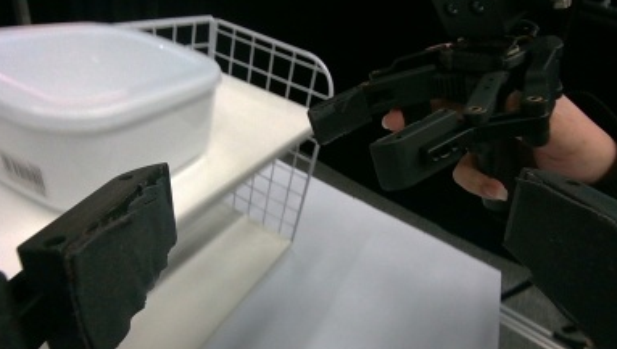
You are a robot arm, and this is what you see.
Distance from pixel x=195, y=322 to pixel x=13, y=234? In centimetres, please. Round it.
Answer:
Roughly 21 centimetres.
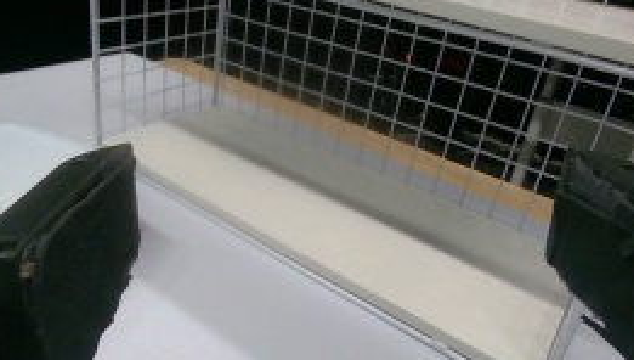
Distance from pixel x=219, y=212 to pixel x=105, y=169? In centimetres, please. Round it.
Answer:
Roughly 33 centimetres.
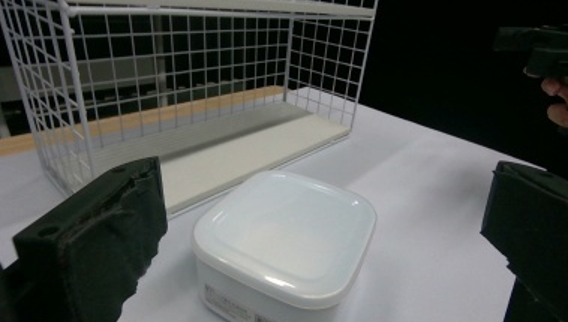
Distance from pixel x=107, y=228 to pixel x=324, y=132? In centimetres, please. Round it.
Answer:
Roughly 47 centimetres.
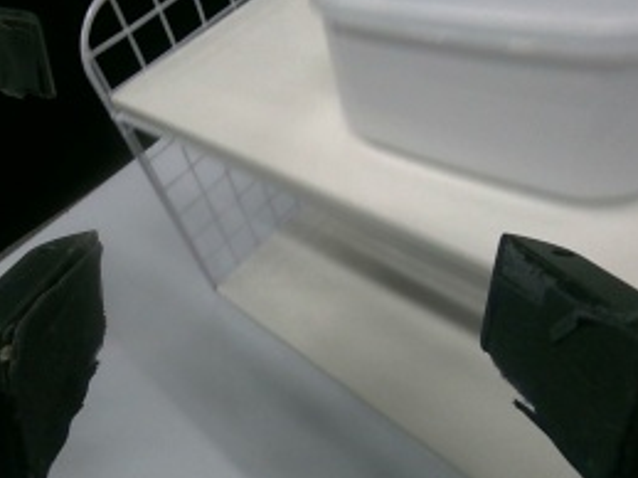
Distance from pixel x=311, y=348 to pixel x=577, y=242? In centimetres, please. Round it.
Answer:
Roughly 23 centimetres.
